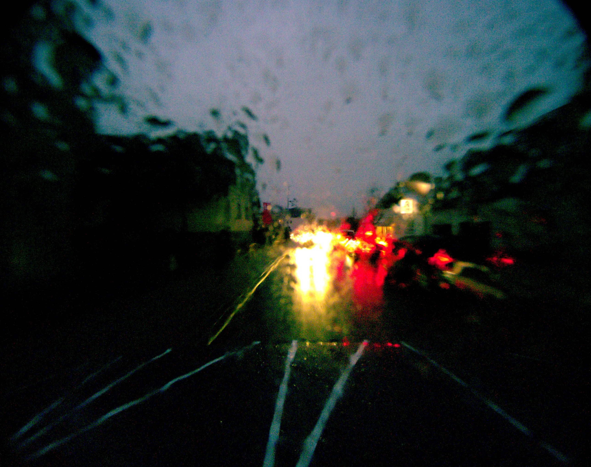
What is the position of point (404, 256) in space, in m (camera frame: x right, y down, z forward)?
(3.23, 0.70, 6.27)

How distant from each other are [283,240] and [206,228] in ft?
52.7

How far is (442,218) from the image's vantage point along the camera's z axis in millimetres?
16798

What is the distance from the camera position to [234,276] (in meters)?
7.67

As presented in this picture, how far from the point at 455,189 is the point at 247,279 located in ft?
58.9

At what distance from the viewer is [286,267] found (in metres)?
10.1

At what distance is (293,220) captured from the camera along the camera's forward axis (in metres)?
65.1

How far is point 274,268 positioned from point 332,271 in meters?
2.68

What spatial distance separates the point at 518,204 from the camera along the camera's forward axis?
11113mm

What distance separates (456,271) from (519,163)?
1368 cm

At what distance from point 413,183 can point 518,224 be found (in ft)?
126

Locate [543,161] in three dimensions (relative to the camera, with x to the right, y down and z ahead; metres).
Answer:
(12.96, -3.74, 11.08)

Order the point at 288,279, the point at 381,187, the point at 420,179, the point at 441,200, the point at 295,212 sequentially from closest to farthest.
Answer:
1. the point at 288,279
2. the point at 441,200
3. the point at 381,187
4. the point at 420,179
5. the point at 295,212

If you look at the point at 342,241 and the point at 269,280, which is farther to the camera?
the point at 342,241

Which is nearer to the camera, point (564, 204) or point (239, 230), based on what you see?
point (564, 204)

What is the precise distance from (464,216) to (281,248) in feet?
48.0

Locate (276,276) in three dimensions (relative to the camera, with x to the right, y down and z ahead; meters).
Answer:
(-0.78, 1.66, 8.11)

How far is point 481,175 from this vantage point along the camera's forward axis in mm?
15127

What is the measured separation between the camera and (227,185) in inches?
488

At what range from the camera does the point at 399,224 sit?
2518 centimetres

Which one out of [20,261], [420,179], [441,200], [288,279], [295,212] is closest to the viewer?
[20,261]

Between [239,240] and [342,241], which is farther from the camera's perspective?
[342,241]

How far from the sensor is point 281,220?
220 ft
